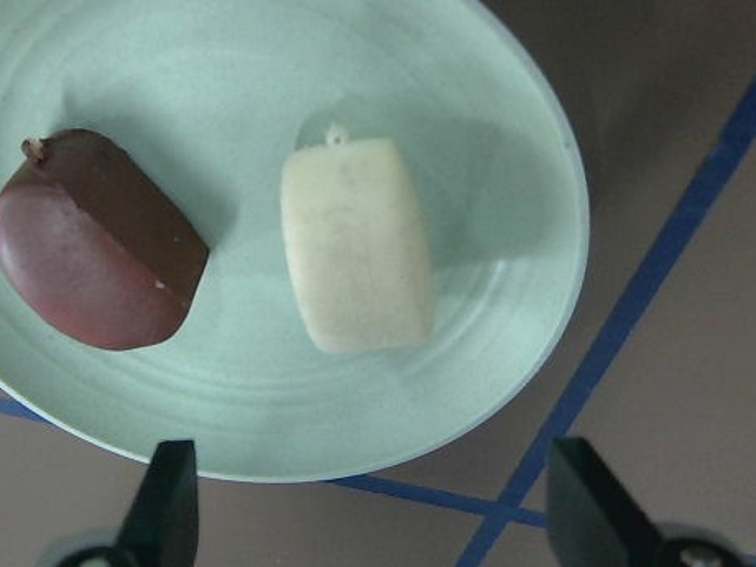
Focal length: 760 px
end effector to the cream-white oblong bun axial = 3.9 centimeters
the plate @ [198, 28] lateral side vs the fingertips = left
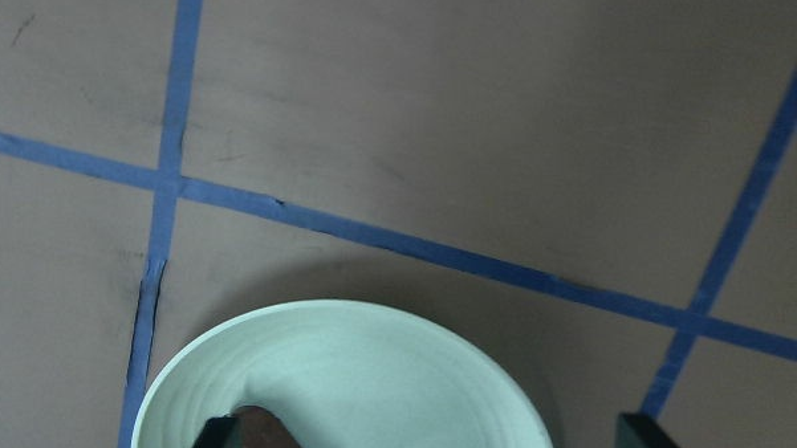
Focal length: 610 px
end effector to the plate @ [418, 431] axial = 13.3 centimeters
